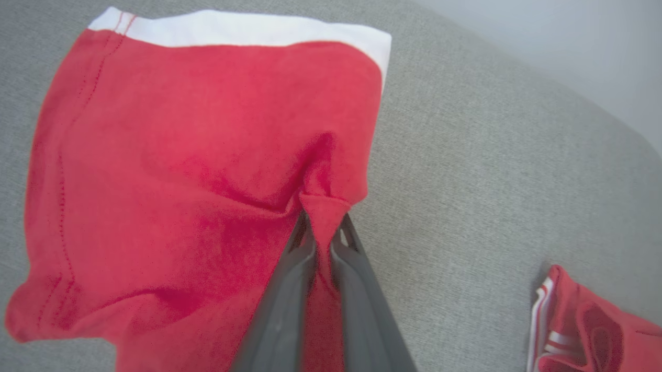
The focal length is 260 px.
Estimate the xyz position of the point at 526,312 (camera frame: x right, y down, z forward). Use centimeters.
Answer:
(15.5, 9.9, 19.1)

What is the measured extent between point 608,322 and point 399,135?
19.3 centimetres

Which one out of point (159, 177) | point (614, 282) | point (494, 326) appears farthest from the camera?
point (614, 282)

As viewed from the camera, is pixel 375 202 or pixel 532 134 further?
pixel 532 134

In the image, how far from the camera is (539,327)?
0.608 feet

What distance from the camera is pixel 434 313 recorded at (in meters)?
0.18

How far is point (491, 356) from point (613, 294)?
146 millimetres

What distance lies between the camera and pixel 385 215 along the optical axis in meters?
0.18

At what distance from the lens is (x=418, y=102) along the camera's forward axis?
214mm

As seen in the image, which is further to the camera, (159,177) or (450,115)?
(450,115)

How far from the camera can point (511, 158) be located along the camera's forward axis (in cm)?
22.0

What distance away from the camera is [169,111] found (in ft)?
0.52

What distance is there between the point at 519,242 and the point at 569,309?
0.06 meters

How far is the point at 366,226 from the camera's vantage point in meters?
0.18

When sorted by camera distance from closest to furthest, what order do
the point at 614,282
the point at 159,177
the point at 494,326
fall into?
the point at 159,177 → the point at 494,326 → the point at 614,282

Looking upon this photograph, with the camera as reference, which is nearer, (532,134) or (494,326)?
(494,326)

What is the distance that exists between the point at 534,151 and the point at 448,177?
0.316ft

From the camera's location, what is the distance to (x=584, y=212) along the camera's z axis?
22.6 centimetres

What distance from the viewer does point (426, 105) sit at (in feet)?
0.70

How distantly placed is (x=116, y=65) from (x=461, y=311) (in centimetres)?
29.0

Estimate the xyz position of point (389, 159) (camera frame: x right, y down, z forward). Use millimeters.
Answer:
(44, -20, 195)

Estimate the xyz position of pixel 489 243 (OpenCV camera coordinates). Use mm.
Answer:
(124, 45, 196)

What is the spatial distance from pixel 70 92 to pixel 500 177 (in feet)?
1.02
